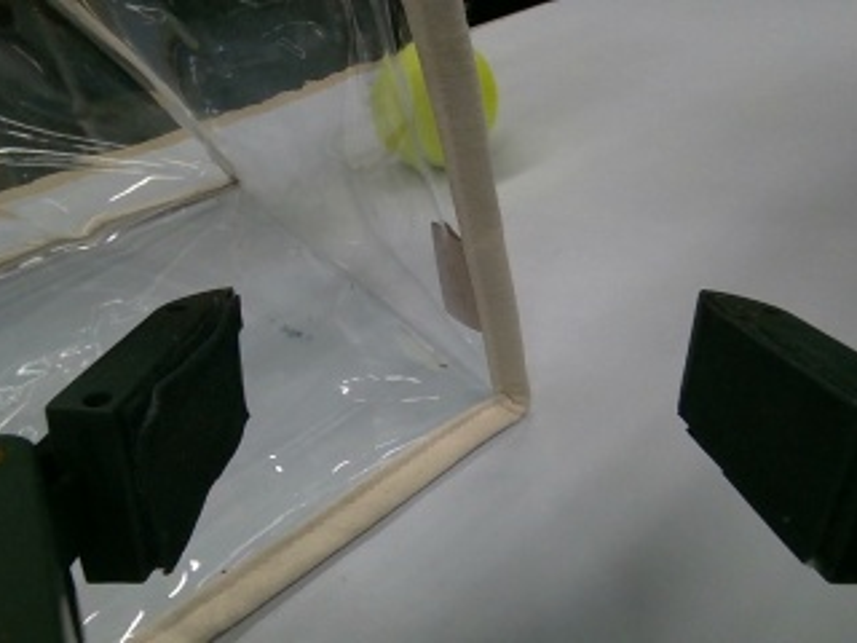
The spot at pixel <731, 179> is 0 centimeters above the table.
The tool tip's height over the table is 7 centimeters.
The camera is 14 centimeters above the table.
